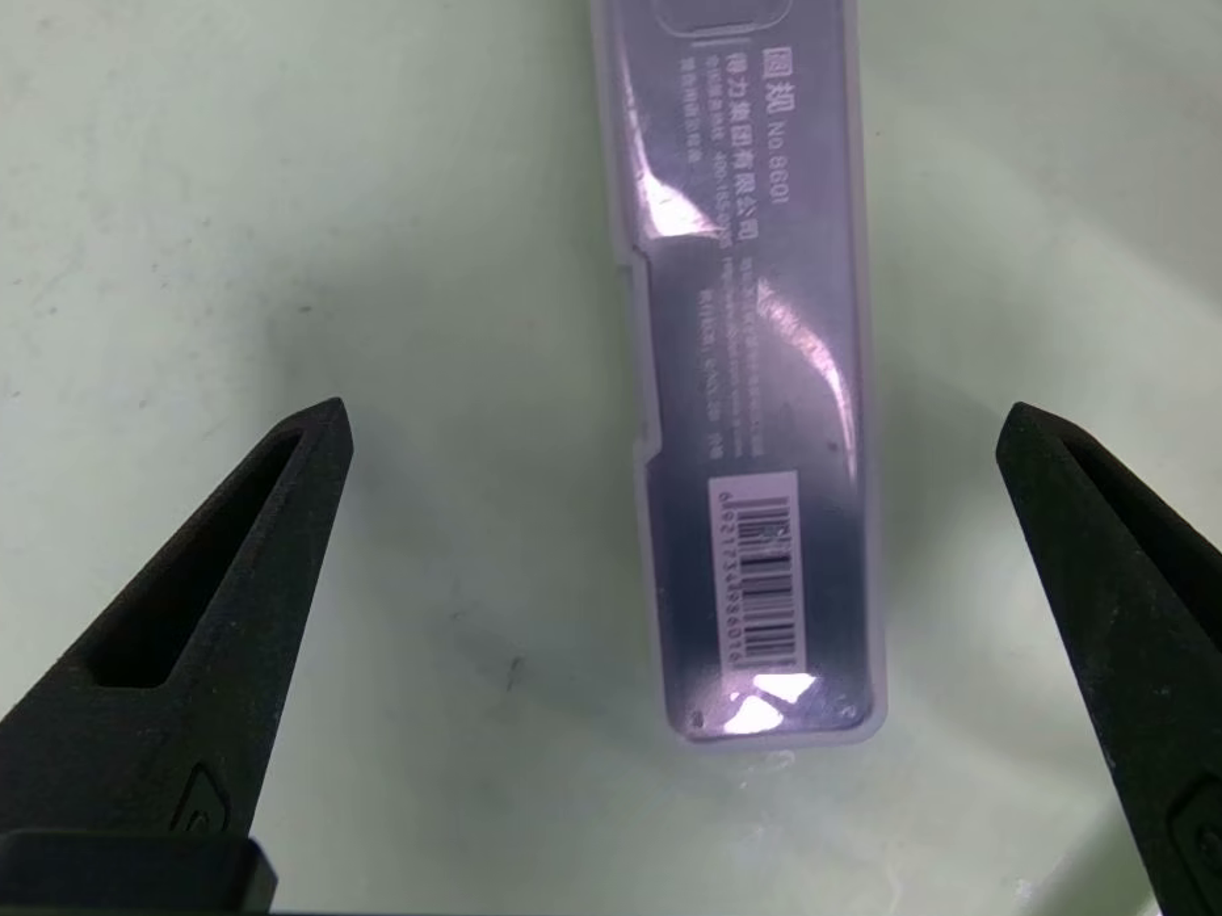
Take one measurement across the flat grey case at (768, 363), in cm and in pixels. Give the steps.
Actual size ≈ 3.2 cm
Edges: (641, 371), (862, 358)
Apparent size = √((862 − 641)² + (371 − 358)²) = 221 px
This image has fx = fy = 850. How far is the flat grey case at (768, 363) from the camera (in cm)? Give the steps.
Distance from the camera = focal length × actual size / apparent size = 850 × 3.2 / 221 = 12.3 cm
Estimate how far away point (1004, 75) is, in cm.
12.7
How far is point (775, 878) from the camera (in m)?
0.15
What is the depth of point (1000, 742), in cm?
14.5
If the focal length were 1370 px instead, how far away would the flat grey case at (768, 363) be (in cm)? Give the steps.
Distance from the camera = focal length × actual size / apparent size = 1370 × 3.2 / 221 = 19.8 cm
